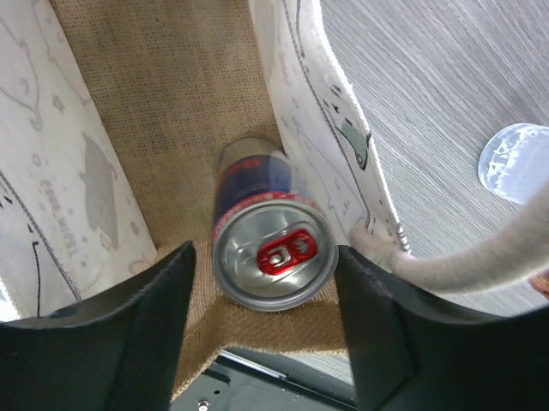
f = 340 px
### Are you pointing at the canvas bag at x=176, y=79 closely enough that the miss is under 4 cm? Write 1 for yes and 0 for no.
0

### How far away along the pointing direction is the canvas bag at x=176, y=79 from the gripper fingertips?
That'd be 13 cm.

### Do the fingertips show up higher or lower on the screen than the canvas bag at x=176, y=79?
The fingertips are lower in the image.

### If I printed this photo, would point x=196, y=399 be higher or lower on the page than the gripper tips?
In the photo, point x=196, y=399 appears lower than the gripper tips.

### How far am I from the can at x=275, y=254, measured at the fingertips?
Looks like 2 cm.

